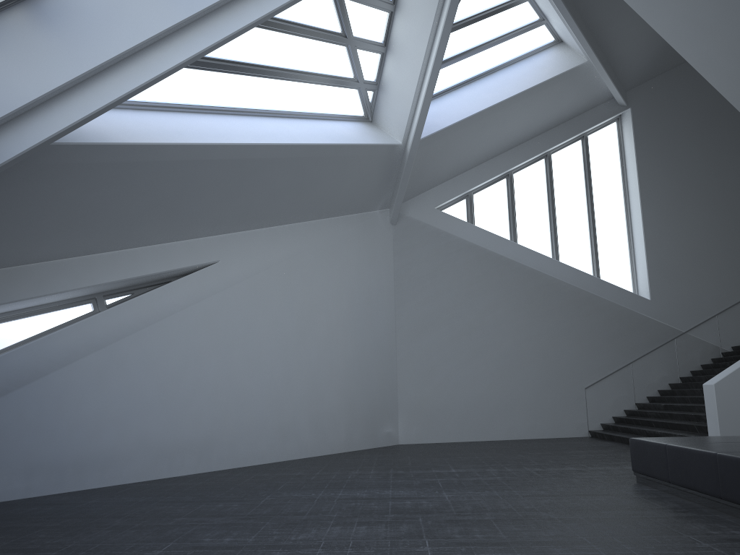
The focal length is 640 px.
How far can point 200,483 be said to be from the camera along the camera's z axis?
9.22 metres

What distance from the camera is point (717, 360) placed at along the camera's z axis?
59.3ft

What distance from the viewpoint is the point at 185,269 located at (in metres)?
11.1

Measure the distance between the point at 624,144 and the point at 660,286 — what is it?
4.51 meters

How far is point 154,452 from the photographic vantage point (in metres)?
9.87

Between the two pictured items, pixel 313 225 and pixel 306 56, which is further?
pixel 313 225

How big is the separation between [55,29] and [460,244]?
11608mm

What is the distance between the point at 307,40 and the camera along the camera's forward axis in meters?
12.0

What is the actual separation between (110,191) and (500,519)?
686 cm

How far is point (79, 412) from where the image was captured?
29.3 ft

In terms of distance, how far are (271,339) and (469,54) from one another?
863 centimetres

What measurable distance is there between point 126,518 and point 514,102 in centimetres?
1361

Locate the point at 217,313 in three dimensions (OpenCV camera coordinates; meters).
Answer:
(-2.69, 0.63, 11.28)

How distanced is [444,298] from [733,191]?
1019 cm

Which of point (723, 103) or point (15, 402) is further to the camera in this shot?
point (723, 103)

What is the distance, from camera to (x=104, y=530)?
6.05m

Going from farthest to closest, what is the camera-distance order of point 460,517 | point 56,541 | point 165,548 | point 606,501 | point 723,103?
1. point 723,103
2. point 606,501
3. point 460,517
4. point 56,541
5. point 165,548

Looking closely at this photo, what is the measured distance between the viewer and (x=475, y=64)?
53.4ft

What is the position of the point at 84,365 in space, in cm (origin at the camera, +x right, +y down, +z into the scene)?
(-404, 124, 906)

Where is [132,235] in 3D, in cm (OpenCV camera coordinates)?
(-376, -66, 1014)

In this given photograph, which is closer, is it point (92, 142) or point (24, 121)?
point (24, 121)

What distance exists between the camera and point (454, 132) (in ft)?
52.3

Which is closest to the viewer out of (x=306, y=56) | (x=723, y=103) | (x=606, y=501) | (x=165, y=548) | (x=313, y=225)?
(x=165, y=548)
